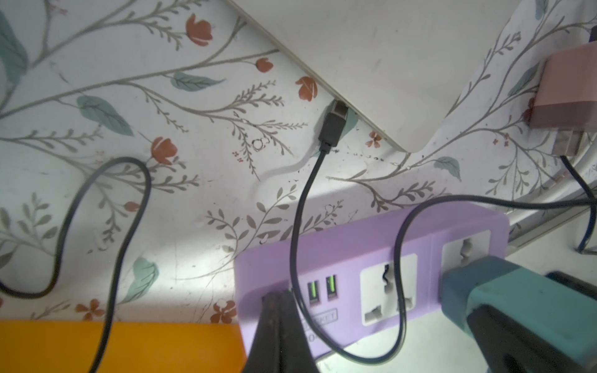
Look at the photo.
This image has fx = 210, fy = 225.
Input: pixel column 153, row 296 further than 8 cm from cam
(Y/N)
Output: Y
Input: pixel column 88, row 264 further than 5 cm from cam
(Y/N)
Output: Y
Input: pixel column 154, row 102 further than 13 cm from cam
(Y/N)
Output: N
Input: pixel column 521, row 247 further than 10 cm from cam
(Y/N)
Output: Y
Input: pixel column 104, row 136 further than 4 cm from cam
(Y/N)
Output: Y
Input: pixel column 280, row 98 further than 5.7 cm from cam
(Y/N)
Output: Y
